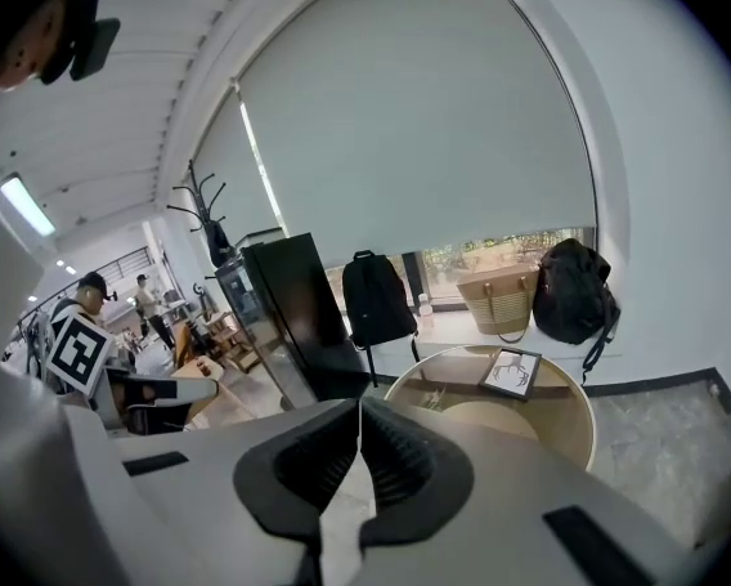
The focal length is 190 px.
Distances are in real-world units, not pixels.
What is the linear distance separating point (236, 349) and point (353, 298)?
7.441ft

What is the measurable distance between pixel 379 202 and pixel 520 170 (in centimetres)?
71.9

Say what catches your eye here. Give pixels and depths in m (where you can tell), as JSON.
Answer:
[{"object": "dark bag", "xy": [573, 299]}, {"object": "woven basket", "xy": [503, 304], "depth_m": 0.769}, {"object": "table", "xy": [582, 428]}, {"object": "black backpack", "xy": [373, 299], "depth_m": 1.085}]

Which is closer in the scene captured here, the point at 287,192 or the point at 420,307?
the point at 420,307

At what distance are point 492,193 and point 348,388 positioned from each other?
4.430 ft

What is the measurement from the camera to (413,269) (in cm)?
114.0

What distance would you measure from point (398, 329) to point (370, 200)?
744 millimetres

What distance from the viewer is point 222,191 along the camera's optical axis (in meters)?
1.67

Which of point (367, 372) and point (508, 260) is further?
point (367, 372)

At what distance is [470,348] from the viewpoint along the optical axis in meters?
0.74

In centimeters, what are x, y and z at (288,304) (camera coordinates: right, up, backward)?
(-36.3, -5.4, -88.4)

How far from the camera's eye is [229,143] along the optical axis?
4.447 ft

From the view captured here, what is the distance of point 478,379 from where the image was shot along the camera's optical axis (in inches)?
22.78

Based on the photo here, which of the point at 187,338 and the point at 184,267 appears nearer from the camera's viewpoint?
the point at 187,338

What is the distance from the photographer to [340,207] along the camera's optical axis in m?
1.16

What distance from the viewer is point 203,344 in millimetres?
2255

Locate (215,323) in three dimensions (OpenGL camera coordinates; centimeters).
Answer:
(-203.0, -40.8, -221.8)

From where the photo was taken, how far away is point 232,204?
1653 mm
